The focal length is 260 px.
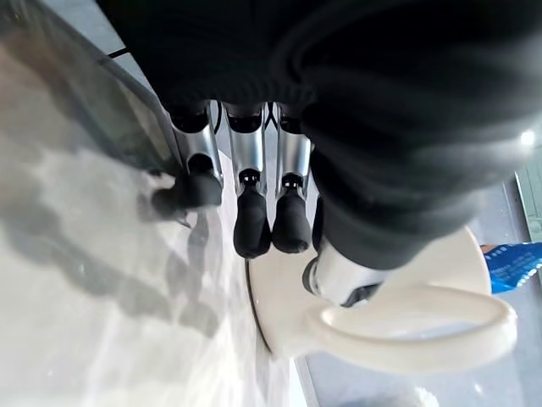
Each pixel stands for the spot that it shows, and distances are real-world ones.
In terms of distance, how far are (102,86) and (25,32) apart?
0.085 feet

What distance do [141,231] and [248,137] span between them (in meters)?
0.063

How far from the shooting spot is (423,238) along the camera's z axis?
66 millimetres

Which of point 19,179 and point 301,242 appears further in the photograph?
point 301,242

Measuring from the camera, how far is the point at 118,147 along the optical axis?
101 millimetres

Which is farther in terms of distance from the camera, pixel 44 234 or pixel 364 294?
pixel 364 294

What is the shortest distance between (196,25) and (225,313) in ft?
0.460

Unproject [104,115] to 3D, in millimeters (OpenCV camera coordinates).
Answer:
(-63, -38, 97)

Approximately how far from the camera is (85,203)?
0.082 meters

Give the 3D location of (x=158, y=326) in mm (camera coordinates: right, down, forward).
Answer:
(-44, 41, 100)

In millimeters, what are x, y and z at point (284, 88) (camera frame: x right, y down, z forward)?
(2, -31, 63)

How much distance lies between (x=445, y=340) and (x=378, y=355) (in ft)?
0.085

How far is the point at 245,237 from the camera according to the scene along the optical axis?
0.430 feet

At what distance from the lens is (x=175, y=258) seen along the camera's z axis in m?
0.119

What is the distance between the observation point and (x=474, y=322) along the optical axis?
10.8 centimetres

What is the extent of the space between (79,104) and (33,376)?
79 mm

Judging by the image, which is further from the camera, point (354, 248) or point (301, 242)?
point (301, 242)

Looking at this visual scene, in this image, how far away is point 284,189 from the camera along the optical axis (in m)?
0.144

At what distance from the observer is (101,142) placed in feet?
0.307

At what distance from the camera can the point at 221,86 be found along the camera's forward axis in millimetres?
67

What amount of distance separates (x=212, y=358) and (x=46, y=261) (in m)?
0.092

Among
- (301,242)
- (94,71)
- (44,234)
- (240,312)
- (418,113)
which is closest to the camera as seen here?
(418,113)

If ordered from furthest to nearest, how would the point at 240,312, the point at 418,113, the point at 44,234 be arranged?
the point at 240,312, the point at 44,234, the point at 418,113
